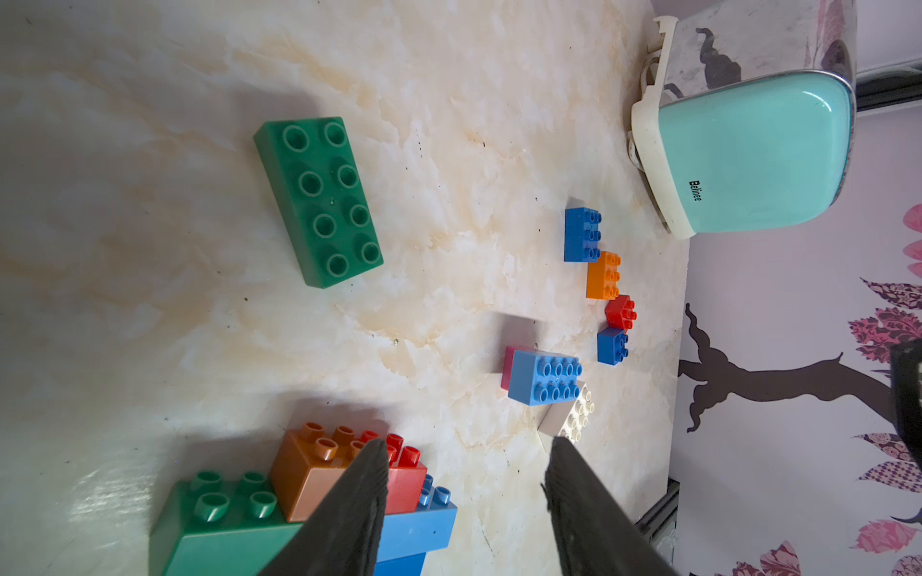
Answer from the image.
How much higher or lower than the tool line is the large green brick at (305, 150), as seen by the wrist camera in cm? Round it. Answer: I'd say 7 centimetres up.
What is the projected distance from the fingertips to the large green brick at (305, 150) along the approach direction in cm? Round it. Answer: About 7 centimetres.
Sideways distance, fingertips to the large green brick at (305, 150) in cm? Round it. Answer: My estimate is 6 centimetres left.
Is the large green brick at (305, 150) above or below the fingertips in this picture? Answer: In the picture, the large green brick at (305, 150) is above the fingertips.
